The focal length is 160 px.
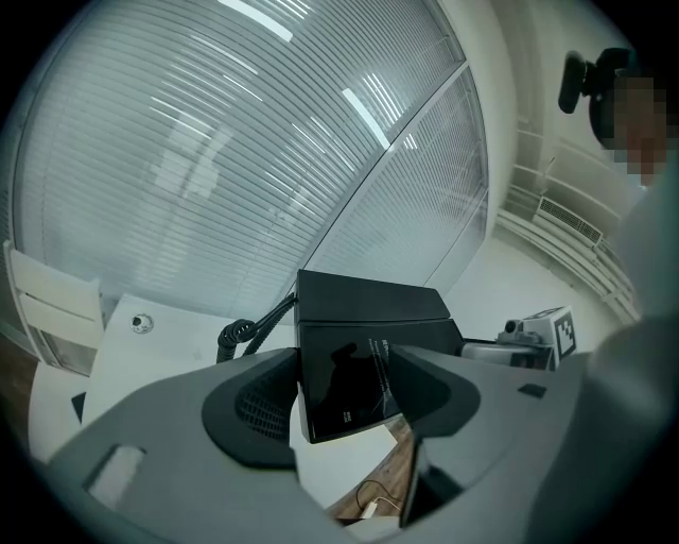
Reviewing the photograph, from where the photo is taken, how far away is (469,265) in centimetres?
196.8

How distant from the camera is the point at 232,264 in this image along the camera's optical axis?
1.436 ft

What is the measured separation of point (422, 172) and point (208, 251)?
895 millimetres

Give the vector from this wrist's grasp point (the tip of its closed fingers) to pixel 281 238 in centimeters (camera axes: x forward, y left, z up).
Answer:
(37.8, 19.5, 15.9)

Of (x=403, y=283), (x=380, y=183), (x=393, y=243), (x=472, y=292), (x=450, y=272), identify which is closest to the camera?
(x=380, y=183)

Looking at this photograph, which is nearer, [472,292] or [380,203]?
[380,203]

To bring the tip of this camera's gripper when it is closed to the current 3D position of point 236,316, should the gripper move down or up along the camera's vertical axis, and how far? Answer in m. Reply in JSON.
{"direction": "down", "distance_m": 0.116}

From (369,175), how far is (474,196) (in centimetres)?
120.5

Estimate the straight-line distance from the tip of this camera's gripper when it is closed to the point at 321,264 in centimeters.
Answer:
52.7

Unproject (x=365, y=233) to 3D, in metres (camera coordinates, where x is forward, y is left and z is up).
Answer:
(0.655, -0.105, 0.161)

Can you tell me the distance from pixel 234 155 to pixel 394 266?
0.863 meters

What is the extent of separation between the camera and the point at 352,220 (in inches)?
23.11

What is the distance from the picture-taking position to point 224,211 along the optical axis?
1.161 ft

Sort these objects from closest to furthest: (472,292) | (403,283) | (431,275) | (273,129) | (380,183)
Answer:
(273,129) < (380,183) < (403,283) < (431,275) < (472,292)

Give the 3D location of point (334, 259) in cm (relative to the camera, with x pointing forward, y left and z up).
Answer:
(64.7, 2.3, 4.8)

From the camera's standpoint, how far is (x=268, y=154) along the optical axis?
338 mm

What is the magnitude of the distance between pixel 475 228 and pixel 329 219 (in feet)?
5.722

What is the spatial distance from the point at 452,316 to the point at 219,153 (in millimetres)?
2686

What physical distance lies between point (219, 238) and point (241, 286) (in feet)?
0.592

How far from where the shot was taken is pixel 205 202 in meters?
0.314

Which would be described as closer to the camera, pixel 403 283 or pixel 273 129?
pixel 273 129

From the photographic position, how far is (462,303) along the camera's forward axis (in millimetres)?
1932

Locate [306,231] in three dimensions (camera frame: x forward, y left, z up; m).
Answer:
(0.519, 0.114, 0.135)

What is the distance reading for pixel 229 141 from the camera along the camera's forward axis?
0.272m

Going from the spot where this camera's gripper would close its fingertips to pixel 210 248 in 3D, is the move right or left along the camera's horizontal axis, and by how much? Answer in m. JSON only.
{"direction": "left", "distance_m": 0.372}

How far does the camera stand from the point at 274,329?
1.910 feet

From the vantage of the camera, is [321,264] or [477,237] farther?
[477,237]
